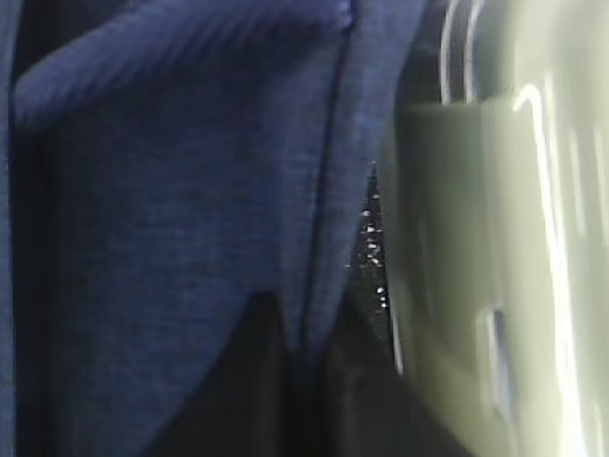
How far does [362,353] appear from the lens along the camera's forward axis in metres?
0.099

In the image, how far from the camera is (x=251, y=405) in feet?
0.288

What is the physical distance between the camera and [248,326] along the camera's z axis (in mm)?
107

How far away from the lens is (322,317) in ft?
0.351

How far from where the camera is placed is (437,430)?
0.275ft

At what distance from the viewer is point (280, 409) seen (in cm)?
9.1

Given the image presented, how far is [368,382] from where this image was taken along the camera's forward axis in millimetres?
93

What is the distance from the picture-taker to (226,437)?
82 mm

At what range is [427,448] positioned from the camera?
0.264 ft
